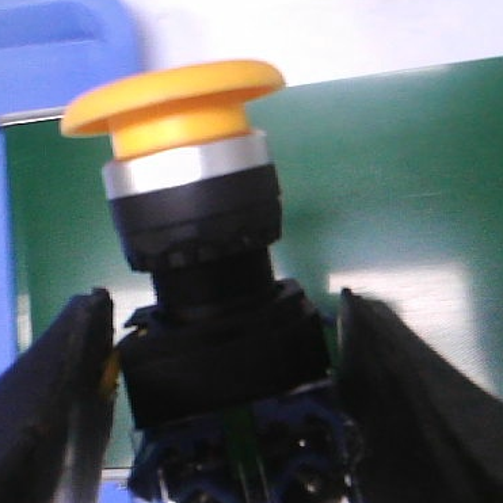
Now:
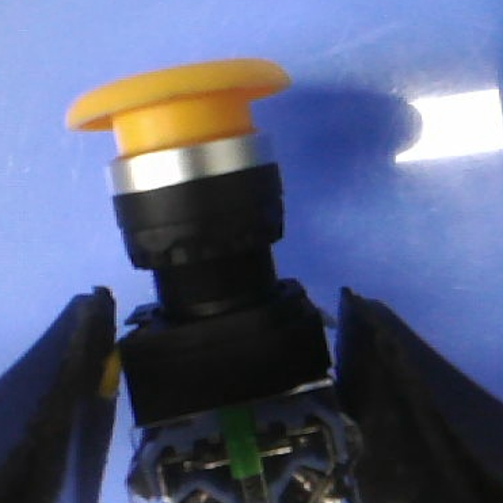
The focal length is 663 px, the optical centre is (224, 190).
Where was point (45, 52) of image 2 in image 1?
out of view
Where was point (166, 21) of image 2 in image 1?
out of view
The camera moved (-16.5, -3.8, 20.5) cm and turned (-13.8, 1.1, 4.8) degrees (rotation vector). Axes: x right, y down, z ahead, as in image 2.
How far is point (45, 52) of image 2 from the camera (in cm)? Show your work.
Same point in image 1: out of view, so can't triangulate
Estimated depth ≈ 16.9 cm
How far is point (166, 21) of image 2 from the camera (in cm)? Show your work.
Same point in image 1: out of view, so can't triangulate
Estimated depth ≈ 16.3 cm
